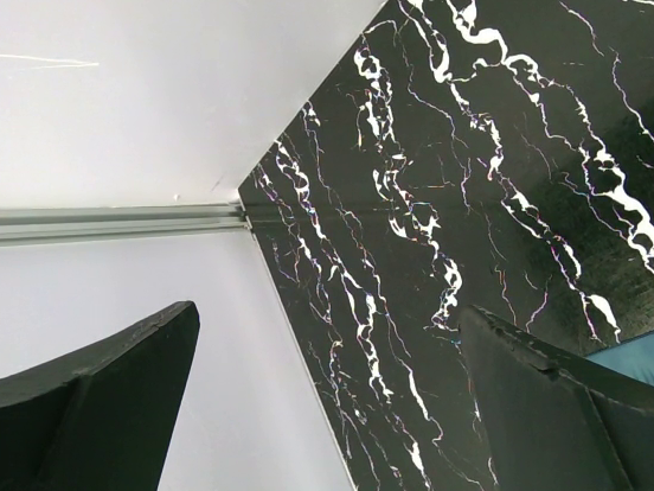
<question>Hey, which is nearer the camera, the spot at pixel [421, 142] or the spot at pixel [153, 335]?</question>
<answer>the spot at pixel [153, 335]</answer>
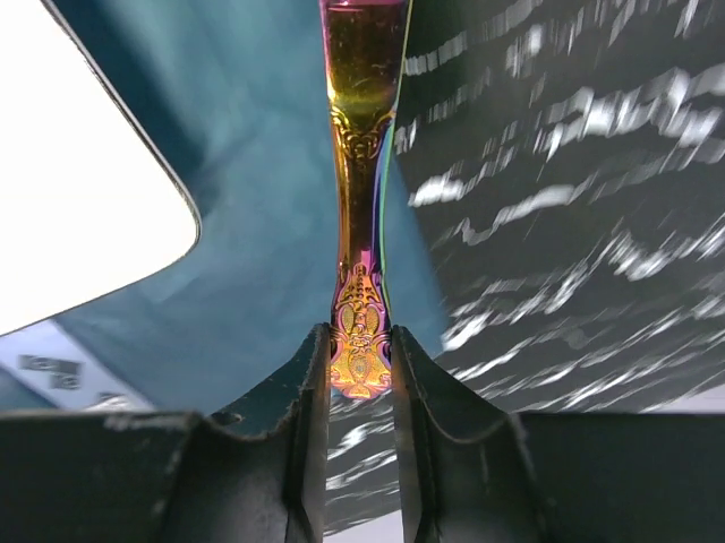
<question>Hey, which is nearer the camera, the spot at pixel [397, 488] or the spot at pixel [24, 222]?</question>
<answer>the spot at pixel [24, 222]</answer>
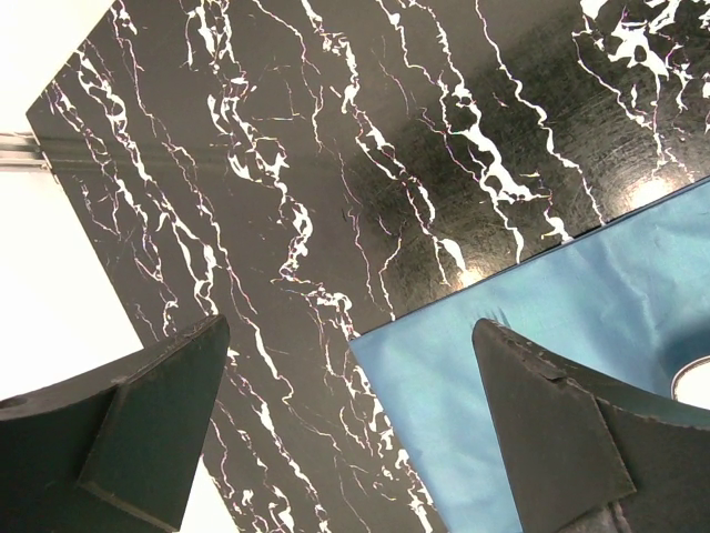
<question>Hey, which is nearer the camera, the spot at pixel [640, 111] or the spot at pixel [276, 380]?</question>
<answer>the spot at pixel [640, 111]</answer>
